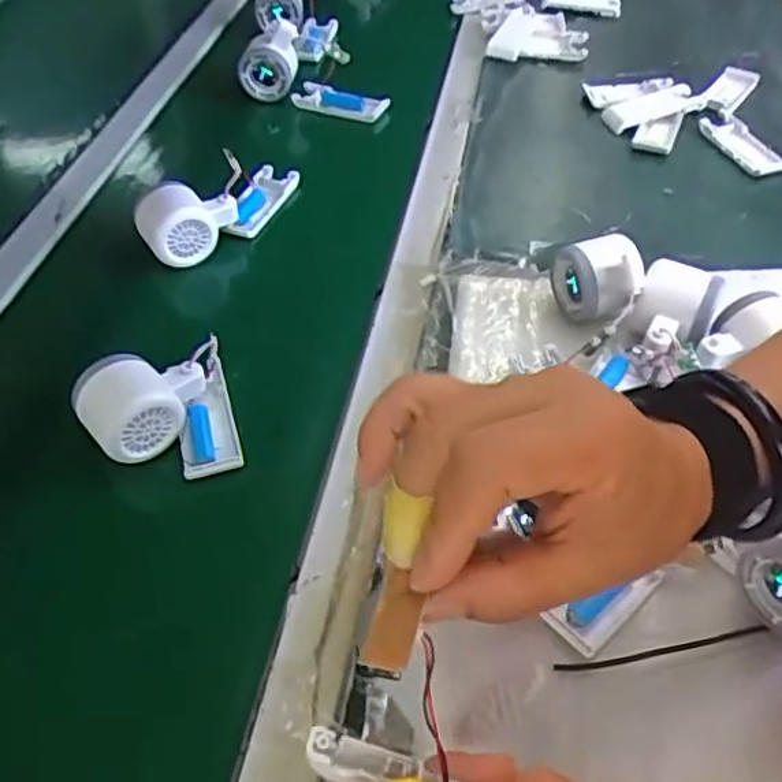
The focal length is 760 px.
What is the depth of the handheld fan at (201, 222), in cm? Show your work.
Endpoints: (151, 251), (297, 170)
Actual size: about 15.1 cm
Apparent size = sqrt((297 - 151)^2 + (251 - 170)^2) = 167 px
Depth = focal length * actual size / apparent size = 760 * 15.1 / 167 = 68.7 cm
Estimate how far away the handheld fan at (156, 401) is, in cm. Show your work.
Endpoints: (77, 420), (227, 385)
Actual size: about 10.5 cm
Apparent size = sqrt((227 - 77)^2 + (420 - 385)^2) = 154 px
Depth = focal length * actual size / apparent size = 760 * 10.5 / 154 = 51.8 cm
